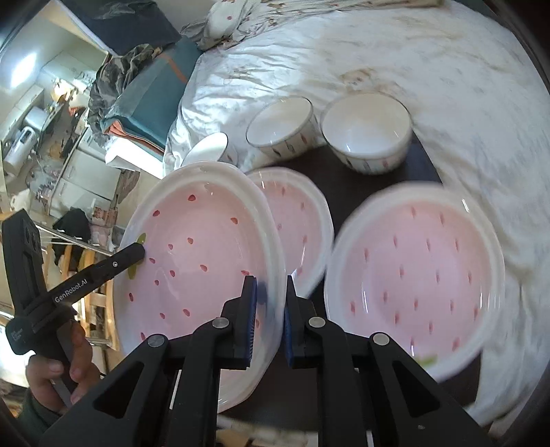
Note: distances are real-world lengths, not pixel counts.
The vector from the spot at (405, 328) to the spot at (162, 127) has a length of 28 inches.
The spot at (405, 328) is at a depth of 6 inches.
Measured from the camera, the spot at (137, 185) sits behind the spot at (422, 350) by 66 inches.
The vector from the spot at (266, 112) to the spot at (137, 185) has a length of 78 inches.
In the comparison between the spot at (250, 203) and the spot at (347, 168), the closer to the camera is the spot at (250, 203).
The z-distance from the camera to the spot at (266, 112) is 13 inches.
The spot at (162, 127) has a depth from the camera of 21 inches.
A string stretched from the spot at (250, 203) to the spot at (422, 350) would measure 8 inches.
